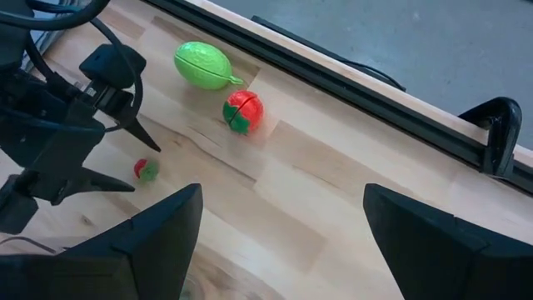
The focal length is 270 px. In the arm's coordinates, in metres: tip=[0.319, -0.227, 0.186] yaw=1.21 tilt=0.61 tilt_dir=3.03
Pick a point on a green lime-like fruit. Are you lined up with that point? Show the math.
Green lime-like fruit: at (202, 63)
Where the gripper would land if it went straight down: (304, 207)
Error right in the picture ≈ -0.104 m
Error up in the picture ≈ 0.152 m
Picture right, in the arm's axes = (cos(yaw), sin(yaw)) = (cos(1.21), sin(1.21)) = (0.353, 0.936)
Picture up, in the arm's axes = (-sin(yaw), cos(yaw)) = (-0.936, 0.353)
Move = error right × picture right + error up × picture up = -0.104 × (0.353, 0.936) + 0.152 × (-0.936, 0.353) = (-0.179, -0.044) m
New position = tip + move = (0.319, -0.227) + (-0.179, -0.044) = (0.140, -0.271) m
Distance to move = √((-0.179)² + (-0.044)²) = 0.184 m
Lined up (within 0.02 m)? 0.184 ≥ 0.02, so no
